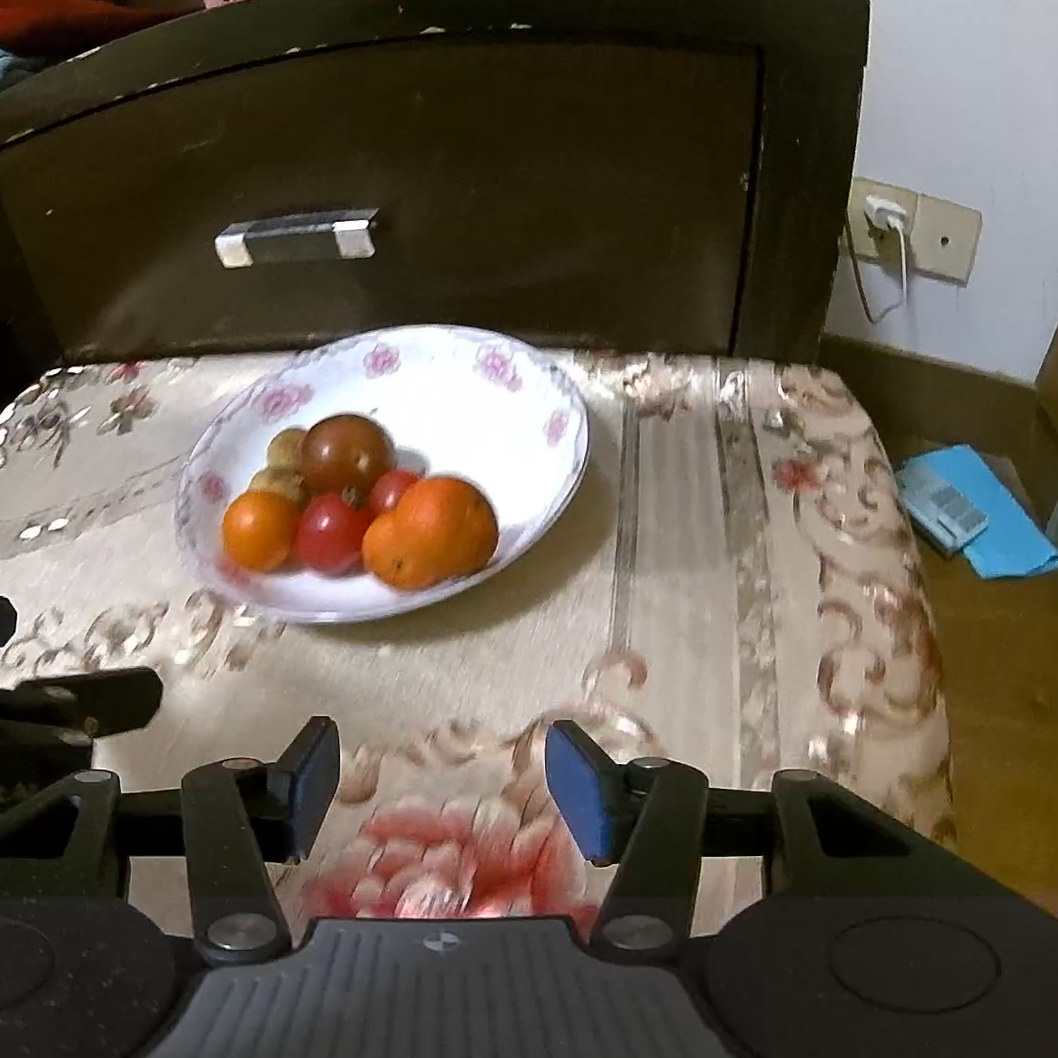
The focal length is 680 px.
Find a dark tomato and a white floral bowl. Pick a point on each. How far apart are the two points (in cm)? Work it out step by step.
Dark tomato: at (347, 452), depth ≈ 27.1 cm
White floral bowl: at (561, 420), depth ≈ 28.2 cm
Gap in the image plane ≈ 9.1 cm
Depth gap = 28.2 - 27.1 = 1.1 cm
Straight-line distance = √(gap in the image plane² + depth gap²) = √(9.1² + 1.1²) = 9.2 cm
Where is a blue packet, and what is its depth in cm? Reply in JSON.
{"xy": [980, 520], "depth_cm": 58.4}
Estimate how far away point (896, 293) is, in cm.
58.3
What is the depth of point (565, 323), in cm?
33.2
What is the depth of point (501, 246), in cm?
30.7
